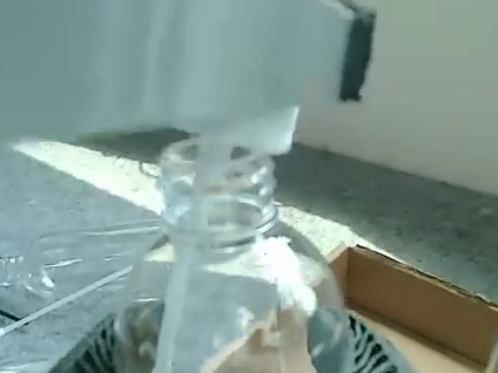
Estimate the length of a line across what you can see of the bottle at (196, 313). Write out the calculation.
Actual size ≈ 4.4 cm
Endpoints: (116, 314), (342, 312)
Size in the image = √((342 − 116)² + (314 − 312)²) = 226 px
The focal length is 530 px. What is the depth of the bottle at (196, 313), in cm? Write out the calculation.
Distance = focal length × actual size / size in the image = 530 × 4.4 / 226 = 10.3 cm
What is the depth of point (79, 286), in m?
0.347
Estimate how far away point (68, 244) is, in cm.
38.5
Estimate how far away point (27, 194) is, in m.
0.446
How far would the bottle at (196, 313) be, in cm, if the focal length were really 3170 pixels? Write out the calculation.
Distance = focal length × actual size / size in the image = 3170 × 4.4 / 226 = 61.7 cm
